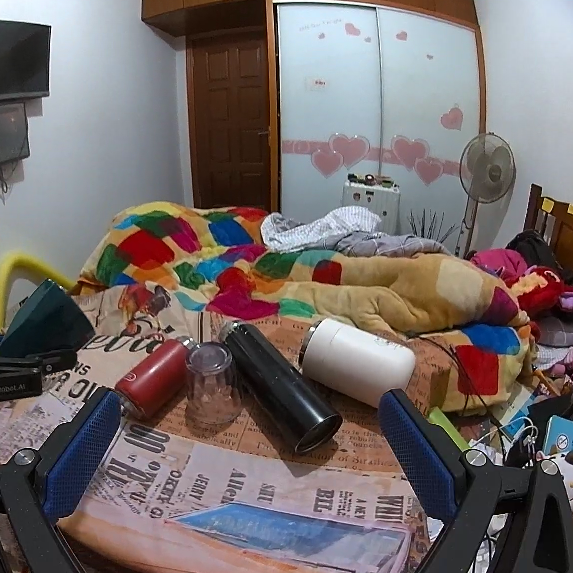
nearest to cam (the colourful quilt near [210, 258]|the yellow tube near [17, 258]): colourful quilt
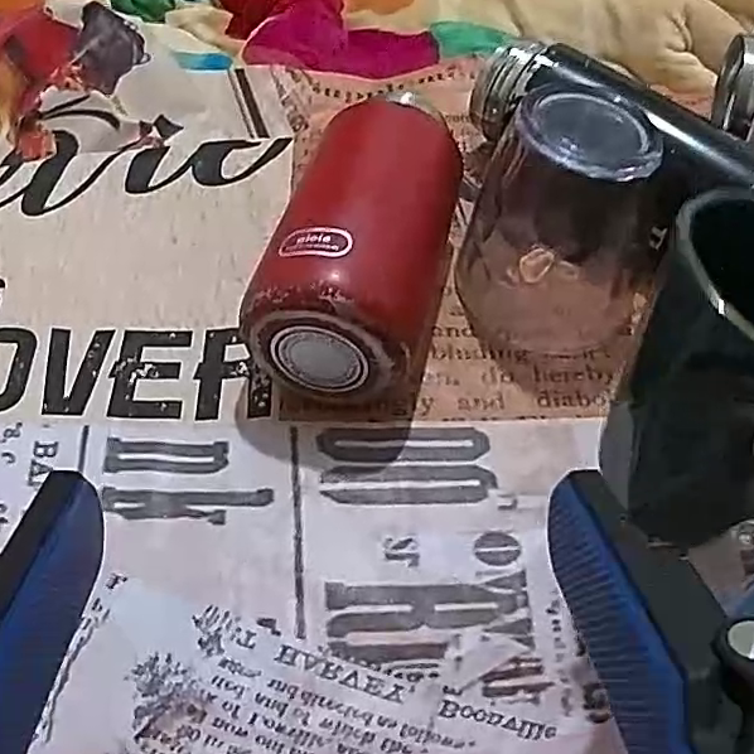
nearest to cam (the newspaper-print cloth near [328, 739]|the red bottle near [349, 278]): newspaper-print cloth
